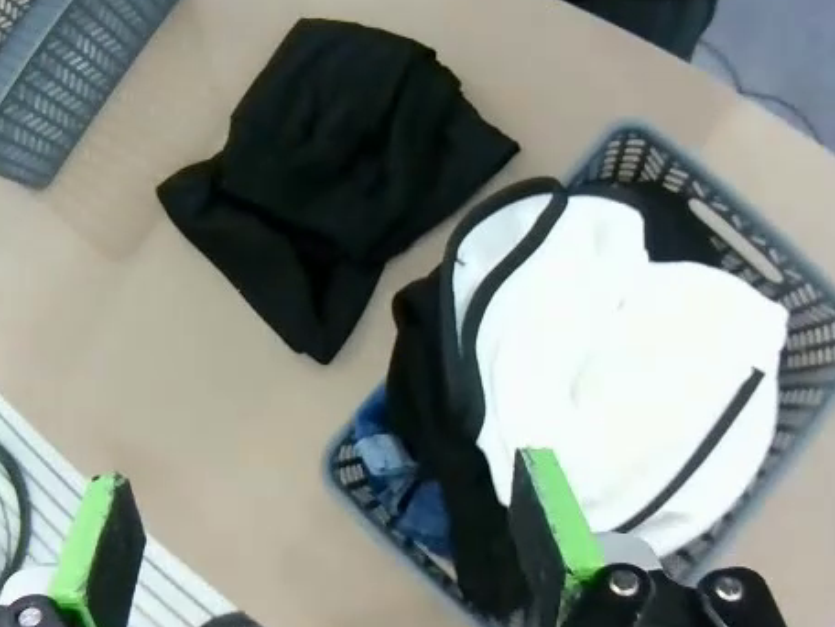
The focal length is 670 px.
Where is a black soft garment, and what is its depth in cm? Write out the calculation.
Pixel: (357, 145)
Edges: (232, 281), (435, 55)
Span in pixels = sqrt((435 - 232)^2 + (281 - 55)^2) = 304 px
Real span ≈ 24.9 cm
Distance from the camera = focal length * real span / span in pixels = 670 * 24.9 / 304 = 54.9 cm
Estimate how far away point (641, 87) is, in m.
0.504
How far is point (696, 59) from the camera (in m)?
1.372
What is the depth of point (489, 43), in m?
0.543
